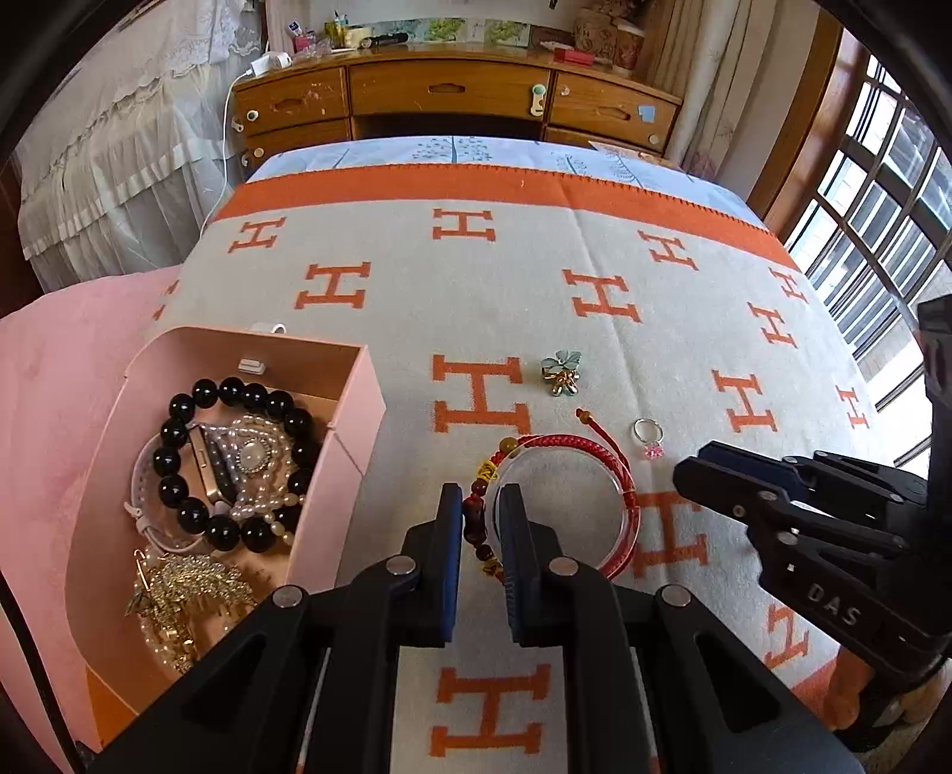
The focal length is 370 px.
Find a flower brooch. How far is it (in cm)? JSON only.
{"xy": [558, 373], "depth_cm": 17.6}
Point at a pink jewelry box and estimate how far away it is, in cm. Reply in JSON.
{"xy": [350, 417], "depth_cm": 12.8}
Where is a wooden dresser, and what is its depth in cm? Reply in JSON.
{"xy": [451, 96], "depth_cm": 65.3}
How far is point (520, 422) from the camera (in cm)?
17.5
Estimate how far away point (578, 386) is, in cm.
18.7
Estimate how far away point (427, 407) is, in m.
0.176
